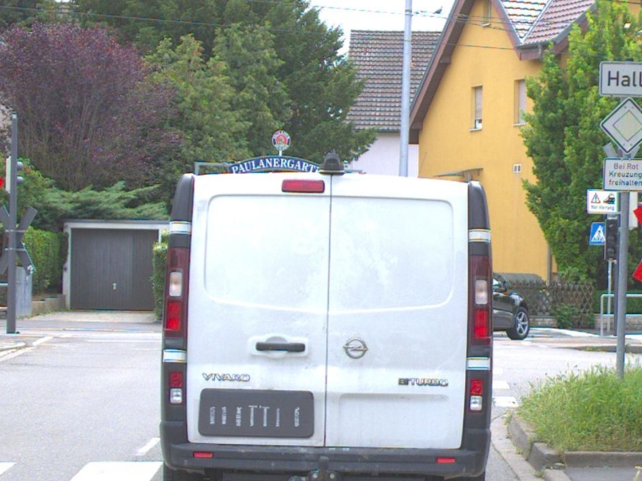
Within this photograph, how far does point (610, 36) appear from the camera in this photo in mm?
63272

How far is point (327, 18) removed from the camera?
77137 millimetres

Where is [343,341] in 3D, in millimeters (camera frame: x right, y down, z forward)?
(118, 535, 12359)

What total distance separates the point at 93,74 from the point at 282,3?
40.6 ft

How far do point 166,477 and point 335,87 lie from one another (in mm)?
61097

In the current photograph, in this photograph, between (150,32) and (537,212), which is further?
(150,32)

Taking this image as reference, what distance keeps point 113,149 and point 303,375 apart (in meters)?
53.0

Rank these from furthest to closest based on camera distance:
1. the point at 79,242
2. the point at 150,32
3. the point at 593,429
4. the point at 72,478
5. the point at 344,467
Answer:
1. the point at 150,32
2. the point at 79,242
3. the point at 593,429
4. the point at 72,478
5. the point at 344,467

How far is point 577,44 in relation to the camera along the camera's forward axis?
211 feet

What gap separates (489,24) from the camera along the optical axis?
70487 mm

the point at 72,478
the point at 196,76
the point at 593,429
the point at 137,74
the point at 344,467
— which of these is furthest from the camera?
the point at 196,76

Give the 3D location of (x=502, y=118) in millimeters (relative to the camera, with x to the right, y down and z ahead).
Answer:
(5458, -3640, 70053)

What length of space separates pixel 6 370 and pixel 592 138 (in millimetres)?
37263

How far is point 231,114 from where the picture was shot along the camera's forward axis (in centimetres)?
7013

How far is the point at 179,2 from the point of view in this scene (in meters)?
76.2

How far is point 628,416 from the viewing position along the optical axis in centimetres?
1621

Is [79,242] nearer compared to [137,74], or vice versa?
[79,242]

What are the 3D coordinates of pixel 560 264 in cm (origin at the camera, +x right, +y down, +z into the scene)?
(681, 68, 6584)

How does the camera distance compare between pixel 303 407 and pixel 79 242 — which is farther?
pixel 79 242

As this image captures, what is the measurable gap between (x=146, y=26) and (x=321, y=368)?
212ft

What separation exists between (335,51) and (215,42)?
7.42 meters

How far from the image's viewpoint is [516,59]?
225 ft

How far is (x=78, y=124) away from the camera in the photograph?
6577 centimetres
